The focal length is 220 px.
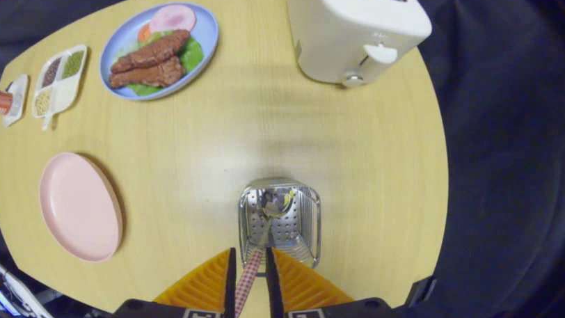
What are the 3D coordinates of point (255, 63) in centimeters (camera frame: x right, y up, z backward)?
(-3.6, 16.1, -30.1)

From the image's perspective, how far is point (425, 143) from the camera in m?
0.325

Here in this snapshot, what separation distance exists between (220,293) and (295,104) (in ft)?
0.905

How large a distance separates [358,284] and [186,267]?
0.913 feet

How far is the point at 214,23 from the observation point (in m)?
0.261

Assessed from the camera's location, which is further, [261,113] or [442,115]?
[442,115]

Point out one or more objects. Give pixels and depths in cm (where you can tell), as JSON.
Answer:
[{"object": "divided spice tray", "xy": [60, 78]}, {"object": "wire cutlery holder", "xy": [309, 228]}, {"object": "white toaster", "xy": [344, 30], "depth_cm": 16.4}, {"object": "pink plate", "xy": [79, 206], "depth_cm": 25.7}, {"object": "round wooden table", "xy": [232, 109], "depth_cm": 29.6}, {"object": "spoon", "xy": [246, 282]}]

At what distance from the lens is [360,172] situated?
1.011 feet

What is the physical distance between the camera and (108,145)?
27.3 centimetres

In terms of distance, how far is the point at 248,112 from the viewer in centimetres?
29.8

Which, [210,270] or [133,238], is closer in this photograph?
[210,270]

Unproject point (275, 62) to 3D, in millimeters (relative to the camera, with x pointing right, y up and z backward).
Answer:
(-7, 162, -304)

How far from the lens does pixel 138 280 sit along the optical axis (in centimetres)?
26.9

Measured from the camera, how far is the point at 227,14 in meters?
0.299

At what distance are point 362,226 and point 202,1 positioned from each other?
0.520 m

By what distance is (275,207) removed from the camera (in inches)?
11.14

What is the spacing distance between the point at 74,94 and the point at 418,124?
1.976 ft

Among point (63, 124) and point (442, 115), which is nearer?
point (63, 124)
